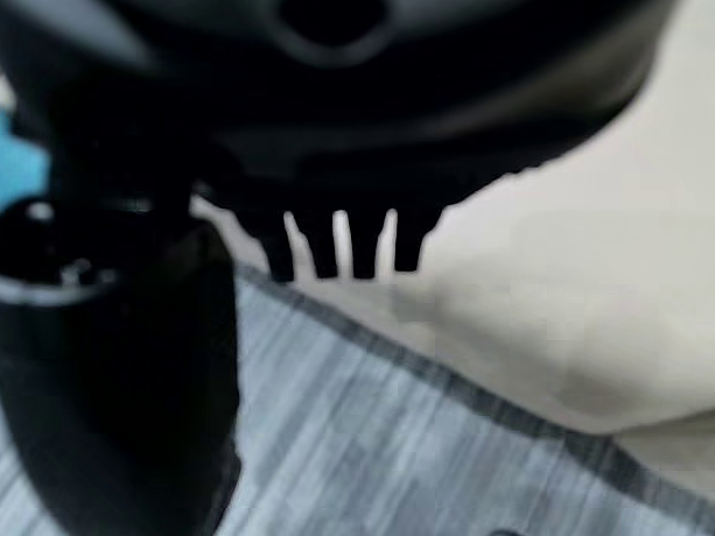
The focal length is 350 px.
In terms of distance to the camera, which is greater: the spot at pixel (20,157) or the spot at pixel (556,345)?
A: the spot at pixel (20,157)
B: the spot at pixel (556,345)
A: the spot at pixel (20,157)

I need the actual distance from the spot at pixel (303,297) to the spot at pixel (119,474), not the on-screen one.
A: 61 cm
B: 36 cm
A: 61 cm

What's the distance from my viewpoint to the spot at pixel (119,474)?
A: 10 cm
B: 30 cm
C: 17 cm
A: 10 cm

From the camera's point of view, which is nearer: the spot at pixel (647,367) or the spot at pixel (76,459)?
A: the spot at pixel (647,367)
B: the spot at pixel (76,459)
B: the spot at pixel (76,459)

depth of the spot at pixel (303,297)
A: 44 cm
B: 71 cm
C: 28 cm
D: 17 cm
B: 71 cm

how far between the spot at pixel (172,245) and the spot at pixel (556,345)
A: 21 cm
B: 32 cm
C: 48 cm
A: 21 cm

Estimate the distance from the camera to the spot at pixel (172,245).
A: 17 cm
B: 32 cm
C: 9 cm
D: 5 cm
C: 9 cm

